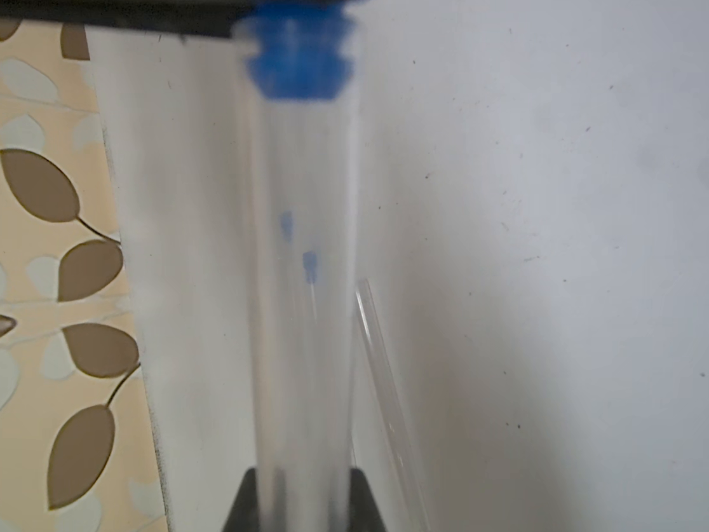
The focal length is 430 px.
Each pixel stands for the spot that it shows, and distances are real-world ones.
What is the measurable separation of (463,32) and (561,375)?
6.27 inches

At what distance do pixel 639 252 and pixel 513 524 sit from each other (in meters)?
0.139

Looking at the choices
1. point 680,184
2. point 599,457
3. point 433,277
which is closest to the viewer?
point 680,184

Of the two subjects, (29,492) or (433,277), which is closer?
(433,277)

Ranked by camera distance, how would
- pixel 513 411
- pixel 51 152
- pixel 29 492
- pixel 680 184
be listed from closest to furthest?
pixel 680 184 < pixel 513 411 < pixel 29 492 < pixel 51 152

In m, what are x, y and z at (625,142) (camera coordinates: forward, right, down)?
(0.179, 0.104, -0.046)

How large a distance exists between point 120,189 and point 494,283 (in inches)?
20.09

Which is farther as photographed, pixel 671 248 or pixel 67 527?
pixel 67 527

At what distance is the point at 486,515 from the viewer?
237 millimetres

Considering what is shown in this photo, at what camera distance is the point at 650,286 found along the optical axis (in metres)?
0.180

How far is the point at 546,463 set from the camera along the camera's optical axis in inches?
8.43

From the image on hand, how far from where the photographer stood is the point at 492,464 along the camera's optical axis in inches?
9.10

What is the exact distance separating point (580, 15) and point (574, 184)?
0.211ft

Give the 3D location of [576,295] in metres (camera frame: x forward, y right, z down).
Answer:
(0.197, 0.094, 0.012)

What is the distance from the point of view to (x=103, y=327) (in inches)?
21.42

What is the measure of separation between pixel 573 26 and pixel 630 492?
182 mm

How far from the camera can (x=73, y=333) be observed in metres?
0.517

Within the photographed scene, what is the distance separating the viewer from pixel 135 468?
1.785 ft

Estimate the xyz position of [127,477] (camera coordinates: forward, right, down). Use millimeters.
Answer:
(535, -299, 258)

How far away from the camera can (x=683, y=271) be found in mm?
173

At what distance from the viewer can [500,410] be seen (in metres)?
0.225

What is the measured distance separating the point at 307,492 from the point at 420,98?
0.202m

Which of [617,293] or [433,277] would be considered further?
[433,277]
